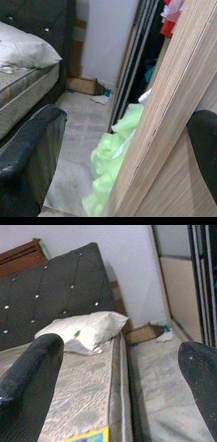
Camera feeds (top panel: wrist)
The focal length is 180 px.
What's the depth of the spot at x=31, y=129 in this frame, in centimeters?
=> Close to 7.0 centimeters.
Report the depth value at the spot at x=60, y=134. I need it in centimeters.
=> The camera is 9.4 centimeters from the spot at x=60, y=134.
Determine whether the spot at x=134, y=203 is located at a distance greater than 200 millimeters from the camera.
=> nope
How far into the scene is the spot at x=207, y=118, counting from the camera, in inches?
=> The camera is 3.3 inches from the spot at x=207, y=118.
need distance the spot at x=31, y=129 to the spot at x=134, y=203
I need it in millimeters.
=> 92 millimeters
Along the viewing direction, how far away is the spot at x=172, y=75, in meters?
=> 0.092 meters.
